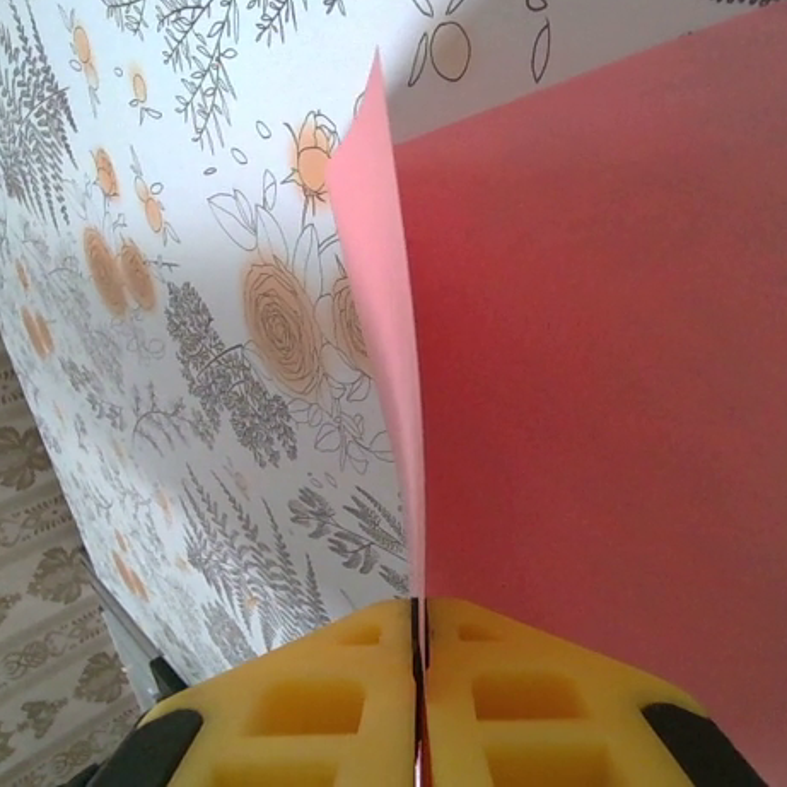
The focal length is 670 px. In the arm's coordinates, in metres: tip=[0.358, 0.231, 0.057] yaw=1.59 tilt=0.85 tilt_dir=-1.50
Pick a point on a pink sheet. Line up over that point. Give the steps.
Pink sheet: pixel (639, 489)
Going straight down, the gripper lands at: (604, 496)
Offset right in the picture ≈ 0.006 m
Offset up in the picture ≈ 0.005 m
Picture right, in the arm's axes = (cos(yaw), sin(yaw)) = (cos(1.59), sin(1.59)) = (-0.019, 1.000)
Picture up, in the arm's axes = (-sin(yaw), cos(yaw)) = (-1.000, -0.019)
Move = offset right × picture right + offset up × picture up = 0.006 × (-0.019, 1.000) + 0.005 × (-1.000, -0.019) = (-0.005, 0.006) m
New position = tip + move = (0.358, 0.231) + (-0.005, 0.006) = (0.353, 0.237) m
Length of the move = √((-0.005)² + 0.006²) = 0.008 m
Already lined up (within 0.02 m)? 0.008 < 0.02, so yes
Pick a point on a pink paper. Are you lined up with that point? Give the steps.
Pink paper: pixel (362, 164)
Going straight down, the gripper lands at: (604, 496)
Offset right in the picture ≈ -0.054 m
Offset up in the picture ≈ 0.052 m
Picture right, in the arm's axes = (cos(yaw), sin(yaw)) = (cos(1.59), sin(1.59)) = (-0.019, 1.000)
Picture up, in the arm's axes = (-sin(yaw), cos(yaw)) = (-1.000, -0.019)
Move = offset right × picture right + offset up × picture up = -0.054 × (-0.019, 1.000) + 0.052 × (-1.000, -0.019) = (-0.051, -0.055) m
New position = tip + move = (0.358, 0.231) + (-0.051, -0.055) = (0.307, 0.176) m
Length of the move = √((-0.051)² + (-0.055)²) = 0.075 m
Lined up (within 0.02 m)? 0.075 ≥ 0.02, so no
